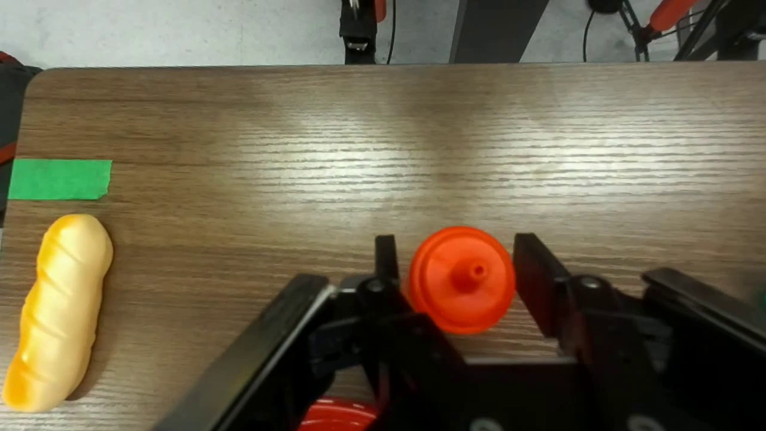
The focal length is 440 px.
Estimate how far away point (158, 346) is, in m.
0.236
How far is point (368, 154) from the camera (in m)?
0.250
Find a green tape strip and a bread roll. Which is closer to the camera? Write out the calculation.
Green tape strip: pixel (59, 179), depth ≈ 25.2 cm
Bread roll: pixel (63, 312), depth ≈ 22.0 cm
Compare the depths: 22.0 < 25.2
Closer to the camera: bread roll
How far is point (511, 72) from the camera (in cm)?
25.8
